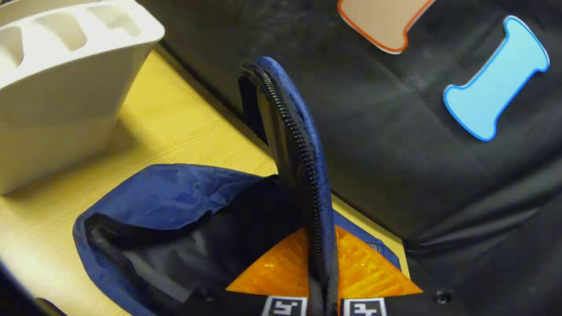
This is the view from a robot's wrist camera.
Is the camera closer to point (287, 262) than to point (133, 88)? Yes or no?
yes
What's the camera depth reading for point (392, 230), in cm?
58.9 cm
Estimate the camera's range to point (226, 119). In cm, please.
53.1 cm
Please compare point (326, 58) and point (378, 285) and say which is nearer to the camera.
point (378, 285)
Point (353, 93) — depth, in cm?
43.4 cm
